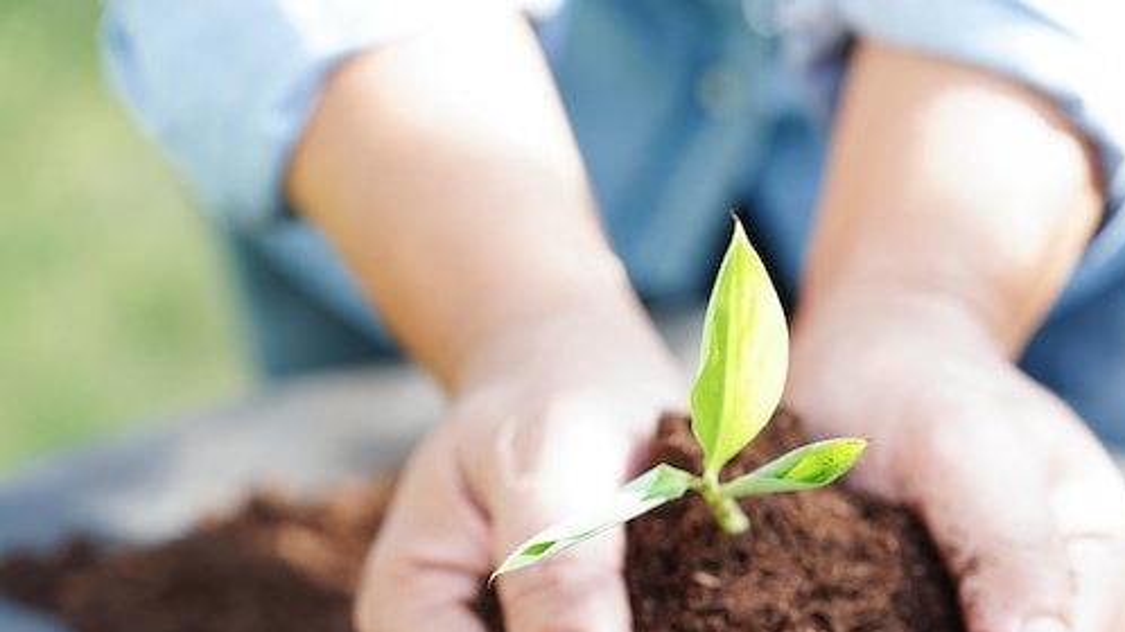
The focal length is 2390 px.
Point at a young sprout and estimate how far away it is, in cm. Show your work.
Position in the image: (721, 416)
Endpoints: (491, 578), (785, 312)
Size in the image = sqrt((785 - 491)**2 + (578 - 312)**2) = 396 px
True size ~ 7.5 cm
Distance = focal length * true size / size in the image = 2390 * 7.5 / 396 = 45.3 cm
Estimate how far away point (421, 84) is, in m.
0.59
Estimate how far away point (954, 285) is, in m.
0.57
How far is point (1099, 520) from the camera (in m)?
0.51
